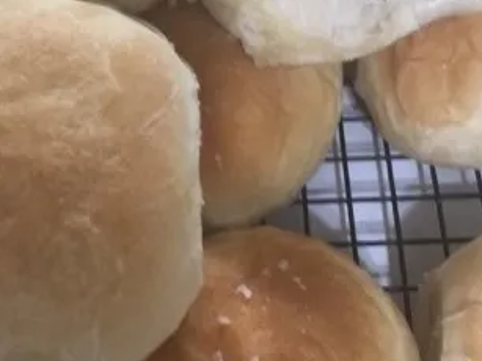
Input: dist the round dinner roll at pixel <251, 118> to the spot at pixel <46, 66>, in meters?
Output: 0.072 m
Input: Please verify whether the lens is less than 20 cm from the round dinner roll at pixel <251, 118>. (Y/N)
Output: N
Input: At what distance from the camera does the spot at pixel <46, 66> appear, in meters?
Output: 0.337 m
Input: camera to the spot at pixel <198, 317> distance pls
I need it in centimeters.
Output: 37.1 cm
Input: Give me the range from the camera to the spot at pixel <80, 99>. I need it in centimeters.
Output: 33.4 cm
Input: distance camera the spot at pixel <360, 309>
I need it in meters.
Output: 0.373 m
